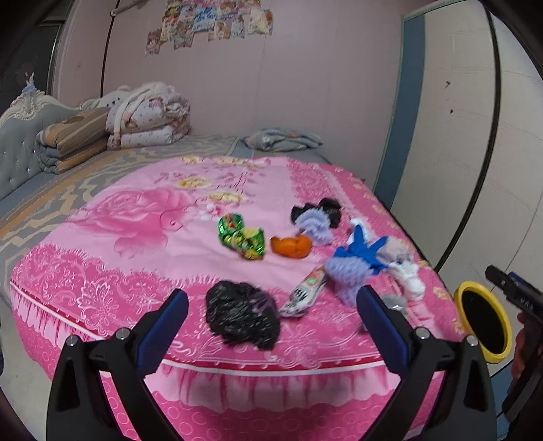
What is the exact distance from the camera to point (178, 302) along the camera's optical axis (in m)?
0.095

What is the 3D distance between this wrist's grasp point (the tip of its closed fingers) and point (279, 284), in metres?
0.162

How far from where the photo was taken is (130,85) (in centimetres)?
134.9

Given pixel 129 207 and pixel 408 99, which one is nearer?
pixel 129 207

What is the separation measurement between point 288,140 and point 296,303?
4.117 ft

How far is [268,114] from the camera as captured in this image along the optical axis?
62.72 inches

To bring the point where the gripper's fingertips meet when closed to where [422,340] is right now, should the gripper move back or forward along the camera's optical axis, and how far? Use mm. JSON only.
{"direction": "back", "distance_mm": 74}

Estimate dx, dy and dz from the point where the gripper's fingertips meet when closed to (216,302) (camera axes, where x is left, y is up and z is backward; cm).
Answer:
(5.1, -3.2, -5.2)

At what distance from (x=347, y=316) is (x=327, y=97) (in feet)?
5.864

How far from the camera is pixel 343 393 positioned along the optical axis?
0.153m

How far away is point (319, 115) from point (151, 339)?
1.880 metres

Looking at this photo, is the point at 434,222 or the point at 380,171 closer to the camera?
the point at 434,222

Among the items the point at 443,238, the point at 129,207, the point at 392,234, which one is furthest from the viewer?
the point at 443,238

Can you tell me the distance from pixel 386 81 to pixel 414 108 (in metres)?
0.425

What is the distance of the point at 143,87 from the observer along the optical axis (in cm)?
108.7

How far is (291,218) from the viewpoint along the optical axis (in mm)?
459

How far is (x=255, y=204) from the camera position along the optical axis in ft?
1.629

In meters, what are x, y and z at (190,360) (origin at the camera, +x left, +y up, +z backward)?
(0.085, -0.136, -0.177)

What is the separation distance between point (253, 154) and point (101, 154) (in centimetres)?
120.4

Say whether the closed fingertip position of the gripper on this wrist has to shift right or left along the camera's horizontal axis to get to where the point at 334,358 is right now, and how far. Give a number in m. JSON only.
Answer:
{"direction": "right", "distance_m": 0.068}

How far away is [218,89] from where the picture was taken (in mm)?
1464

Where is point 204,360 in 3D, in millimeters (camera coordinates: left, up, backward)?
(69, -135, -179)

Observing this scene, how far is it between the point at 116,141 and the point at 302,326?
1.712m

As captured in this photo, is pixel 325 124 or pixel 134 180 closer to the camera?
pixel 134 180

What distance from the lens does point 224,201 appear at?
0.492 meters

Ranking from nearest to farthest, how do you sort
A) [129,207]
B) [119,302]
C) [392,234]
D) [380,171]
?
[119,302] → [129,207] → [392,234] → [380,171]

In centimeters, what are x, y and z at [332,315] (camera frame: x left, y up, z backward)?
(-7.7, -10.7, -24.1)
